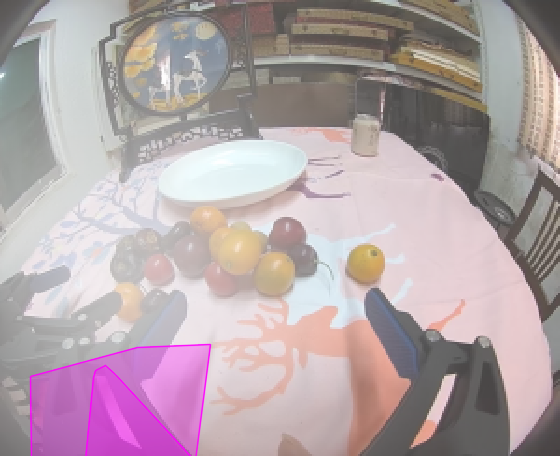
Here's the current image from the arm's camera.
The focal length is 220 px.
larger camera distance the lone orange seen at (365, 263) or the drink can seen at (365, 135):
The drink can.
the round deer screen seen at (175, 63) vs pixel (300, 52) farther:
Pixel (300, 52).
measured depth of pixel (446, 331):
12.9 cm.
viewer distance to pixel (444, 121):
138.7 cm.
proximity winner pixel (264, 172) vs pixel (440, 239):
Pixel (440, 239).
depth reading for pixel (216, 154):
43.1 cm.
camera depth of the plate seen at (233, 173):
38.3 cm.
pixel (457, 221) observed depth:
23.6 cm.
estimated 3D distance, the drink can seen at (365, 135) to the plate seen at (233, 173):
29.2 cm.
